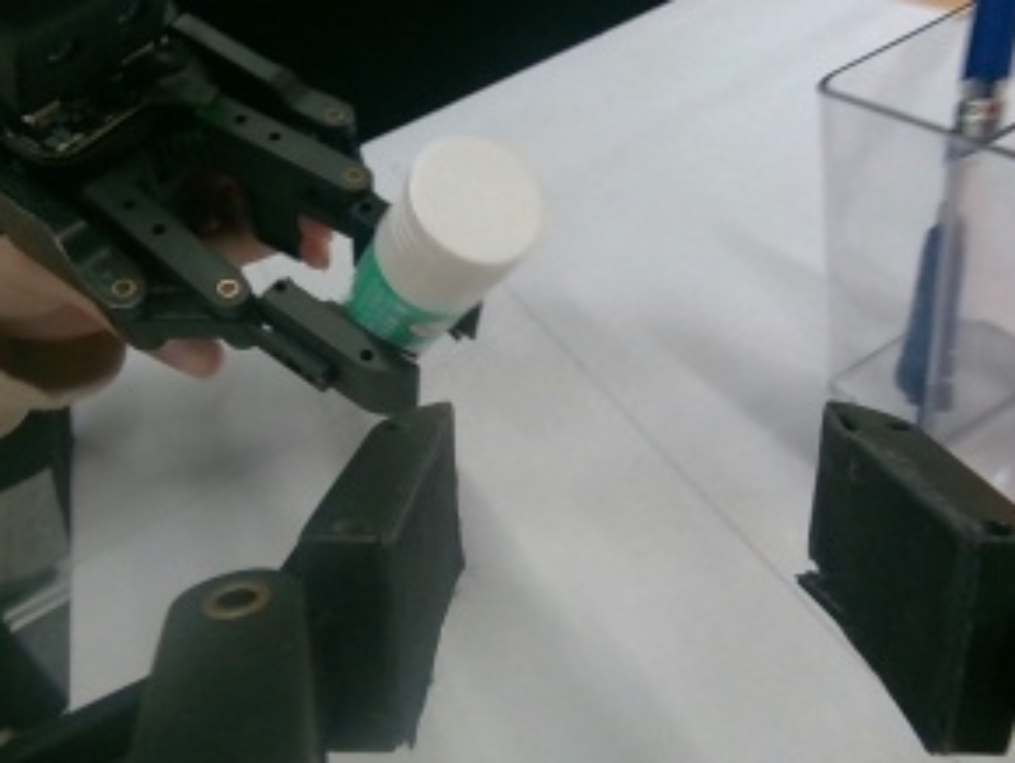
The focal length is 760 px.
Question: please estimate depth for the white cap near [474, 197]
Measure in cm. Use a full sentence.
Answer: The white cap near [474, 197] lies at roughly 15.6 cm from the camera.

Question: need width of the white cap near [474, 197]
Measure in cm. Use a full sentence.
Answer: Edge to edge, the white cap near [474, 197] spans 2.5 cm.

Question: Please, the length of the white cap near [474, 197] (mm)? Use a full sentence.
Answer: At full length, the white cap near [474, 197] measures close to 38 mm.

